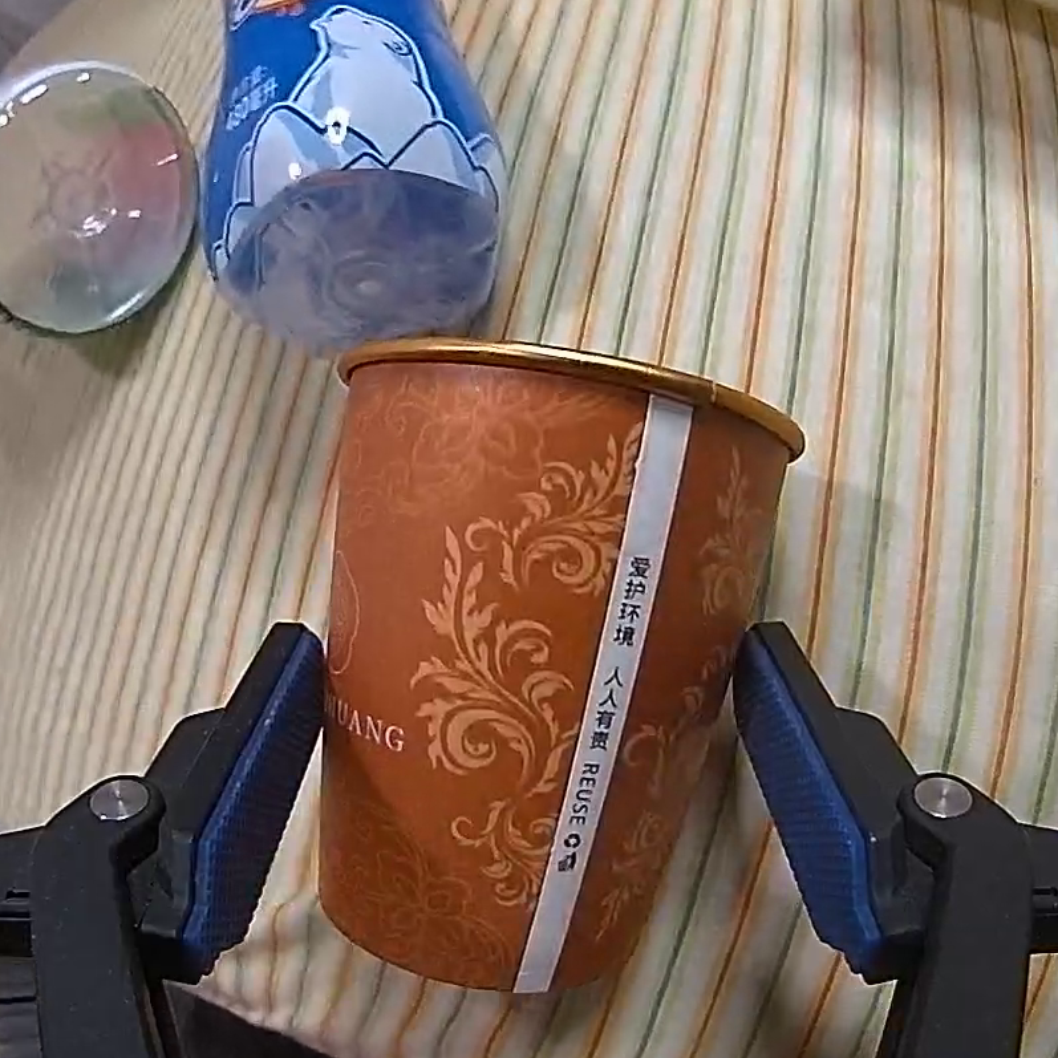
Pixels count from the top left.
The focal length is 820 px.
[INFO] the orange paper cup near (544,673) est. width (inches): 2.1
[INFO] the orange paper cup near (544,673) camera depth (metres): 0.092
